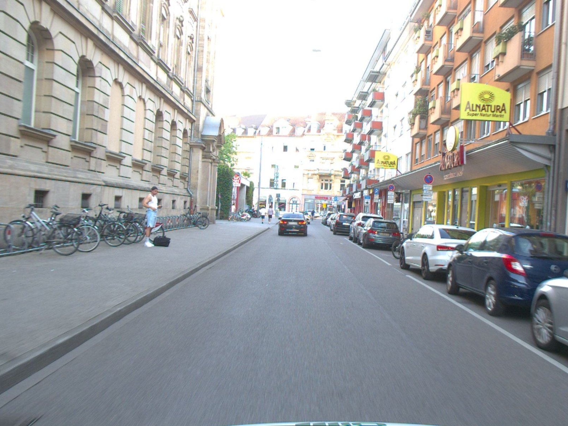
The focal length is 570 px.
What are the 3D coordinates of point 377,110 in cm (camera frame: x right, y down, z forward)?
(1035, -1080, 6282)

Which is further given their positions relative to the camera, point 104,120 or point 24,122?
point 104,120

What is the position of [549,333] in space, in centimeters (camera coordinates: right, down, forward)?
(337, 146, 715)

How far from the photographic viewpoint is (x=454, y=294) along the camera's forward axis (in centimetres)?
1177

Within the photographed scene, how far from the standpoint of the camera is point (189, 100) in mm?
36441

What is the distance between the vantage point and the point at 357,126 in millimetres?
77286

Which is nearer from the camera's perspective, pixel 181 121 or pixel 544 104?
pixel 544 104

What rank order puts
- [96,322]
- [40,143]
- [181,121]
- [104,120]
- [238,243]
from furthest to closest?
[181,121], [238,243], [104,120], [40,143], [96,322]

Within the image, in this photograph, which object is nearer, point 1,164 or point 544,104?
point 1,164

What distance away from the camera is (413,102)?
43.2 metres

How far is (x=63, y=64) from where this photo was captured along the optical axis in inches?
689

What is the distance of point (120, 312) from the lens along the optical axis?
7808 millimetres

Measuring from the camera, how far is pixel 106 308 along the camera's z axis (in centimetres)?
777

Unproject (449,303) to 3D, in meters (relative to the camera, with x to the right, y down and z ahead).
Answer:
(3.01, 1.57, 10.30)

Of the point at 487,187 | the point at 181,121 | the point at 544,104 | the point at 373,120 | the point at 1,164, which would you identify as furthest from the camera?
the point at 373,120

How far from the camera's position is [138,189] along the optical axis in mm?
25424

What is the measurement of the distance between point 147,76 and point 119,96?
288 cm

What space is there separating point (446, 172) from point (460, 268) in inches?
679

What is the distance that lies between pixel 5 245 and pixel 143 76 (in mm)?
13086

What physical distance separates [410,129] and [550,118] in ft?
83.6

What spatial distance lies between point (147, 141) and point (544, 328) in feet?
74.7

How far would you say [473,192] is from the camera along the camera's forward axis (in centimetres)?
2678

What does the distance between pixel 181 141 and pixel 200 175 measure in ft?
13.3
